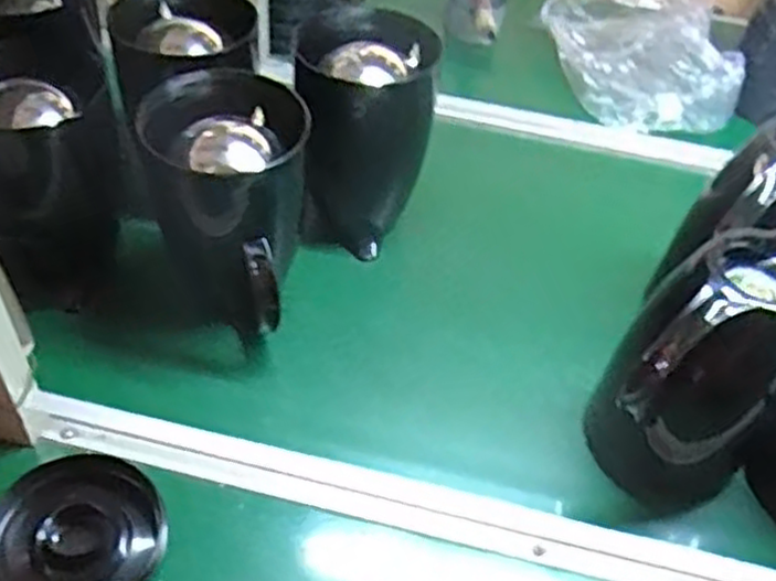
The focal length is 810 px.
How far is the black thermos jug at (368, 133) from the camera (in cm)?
76.1
